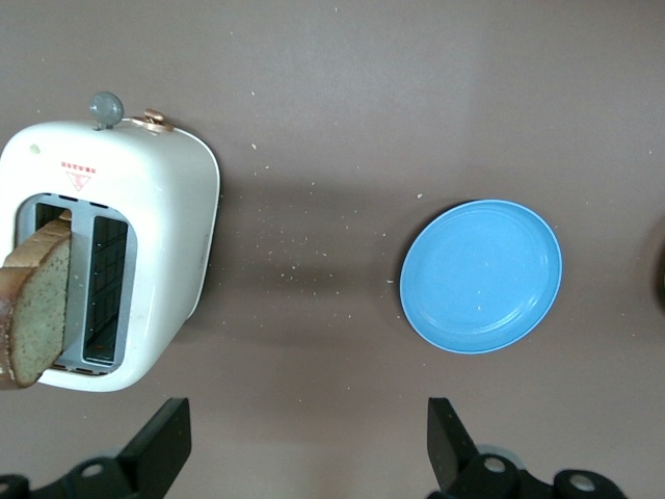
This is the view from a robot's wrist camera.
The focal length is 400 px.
Q: Measuring sideways from the toaster, which edge of the frame, left or right, could a ruler reach in the shortest distance?
A: Left
Q: If this photo were rotated 90 degrees clockwise, would the toaster end up nearer the top or bottom?
A: Top
